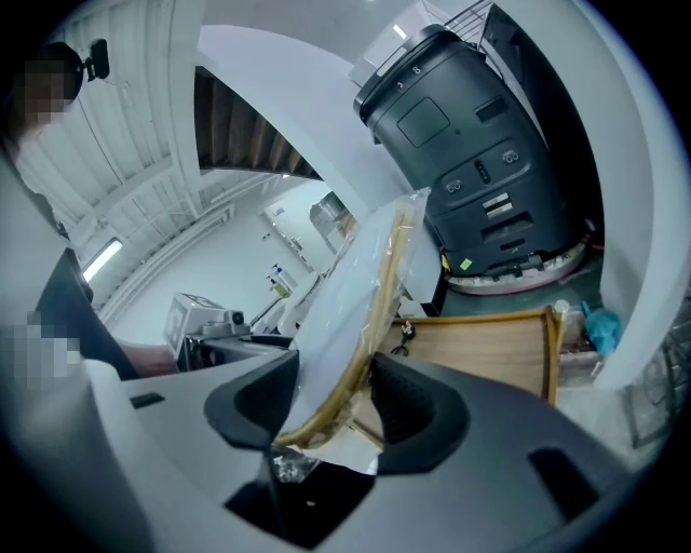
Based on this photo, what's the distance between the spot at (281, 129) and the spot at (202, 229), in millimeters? 2804 millimeters
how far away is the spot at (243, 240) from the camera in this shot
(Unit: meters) 2.936 meters
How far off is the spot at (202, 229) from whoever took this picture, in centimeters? 234.7 centimeters
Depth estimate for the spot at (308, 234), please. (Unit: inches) 139.7 inches
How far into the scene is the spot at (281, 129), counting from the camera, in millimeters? 562 millimeters
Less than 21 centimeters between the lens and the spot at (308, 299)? no
